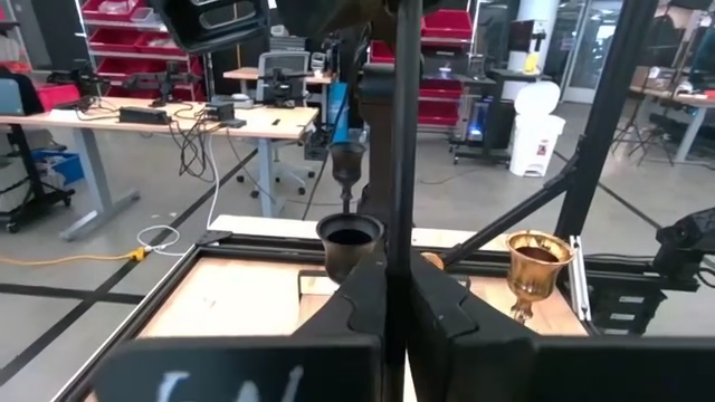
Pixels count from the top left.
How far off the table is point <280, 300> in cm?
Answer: 0.0 centimetres
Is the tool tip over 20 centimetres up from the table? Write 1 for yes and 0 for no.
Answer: 1
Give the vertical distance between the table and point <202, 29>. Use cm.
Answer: 45.3 centimetres
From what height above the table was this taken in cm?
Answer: 46.0 centimetres
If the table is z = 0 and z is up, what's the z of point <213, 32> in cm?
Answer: 45.2 centimetres
